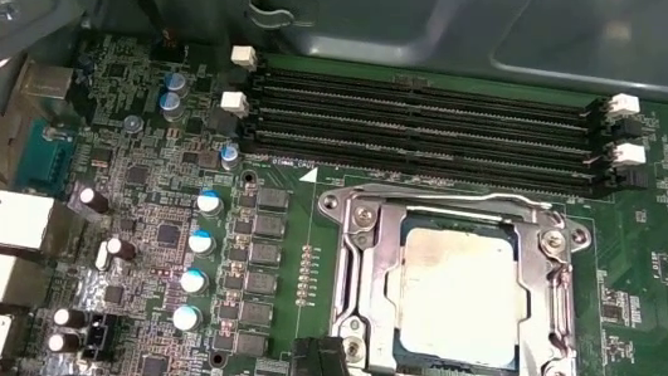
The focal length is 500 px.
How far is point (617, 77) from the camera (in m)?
0.200
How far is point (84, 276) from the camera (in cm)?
18.1
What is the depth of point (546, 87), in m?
0.208
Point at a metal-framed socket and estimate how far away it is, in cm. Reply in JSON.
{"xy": [359, 258], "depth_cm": 17.9}
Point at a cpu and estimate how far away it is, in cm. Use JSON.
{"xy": [453, 289], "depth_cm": 17.3}
